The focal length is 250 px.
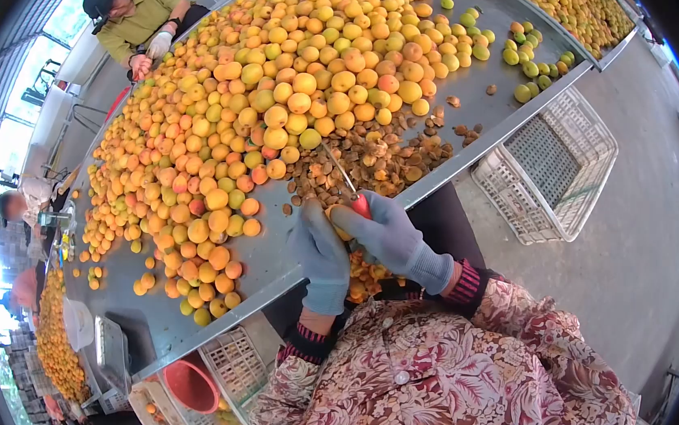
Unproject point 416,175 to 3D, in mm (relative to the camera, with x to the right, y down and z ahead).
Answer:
(129, -64, 406)

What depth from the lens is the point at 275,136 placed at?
1.461ft

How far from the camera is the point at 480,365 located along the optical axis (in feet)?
0.495

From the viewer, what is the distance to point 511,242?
2.311 ft

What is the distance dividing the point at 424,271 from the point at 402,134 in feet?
0.993

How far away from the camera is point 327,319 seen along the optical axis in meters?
0.283

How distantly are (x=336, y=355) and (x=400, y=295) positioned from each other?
0.549ft

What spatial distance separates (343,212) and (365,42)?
1.369 ft

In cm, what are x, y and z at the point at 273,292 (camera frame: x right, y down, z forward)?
(-11.2, 13.5, 40.1)

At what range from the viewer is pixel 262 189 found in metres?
0.498

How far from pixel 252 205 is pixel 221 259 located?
126mm

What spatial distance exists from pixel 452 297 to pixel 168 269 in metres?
0.555

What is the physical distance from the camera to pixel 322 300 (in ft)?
0.923

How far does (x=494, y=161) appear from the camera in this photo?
0.600 meters

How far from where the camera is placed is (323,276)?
0.279 m

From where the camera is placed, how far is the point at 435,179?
1.230 ft

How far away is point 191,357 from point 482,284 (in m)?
0.833

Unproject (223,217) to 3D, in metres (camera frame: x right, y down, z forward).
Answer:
(-0.226, 0.007, 0.451)
